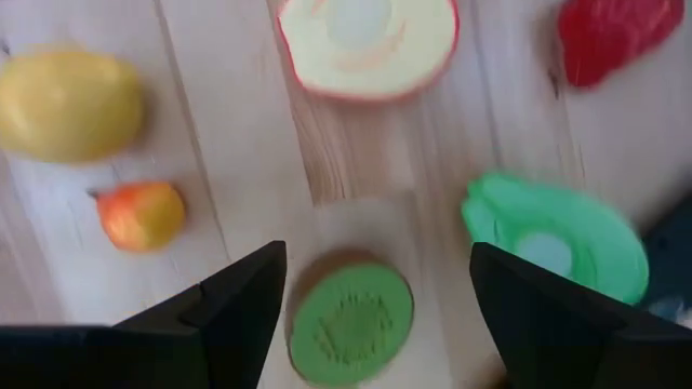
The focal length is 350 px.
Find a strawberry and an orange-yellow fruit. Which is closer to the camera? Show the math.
Strawberry: at (611, 30), depth: about 10.5 cm
Orange-yellow fruit: at (141, 209), depth: about 13.3 cm
Depths: 10.5 < 13.3
Closer to the camera: strawberry
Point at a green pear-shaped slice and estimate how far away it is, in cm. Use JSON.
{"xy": [544, 222], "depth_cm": 11.6}
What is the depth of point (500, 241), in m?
0.120
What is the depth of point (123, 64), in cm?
12.7
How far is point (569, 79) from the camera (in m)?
0.127
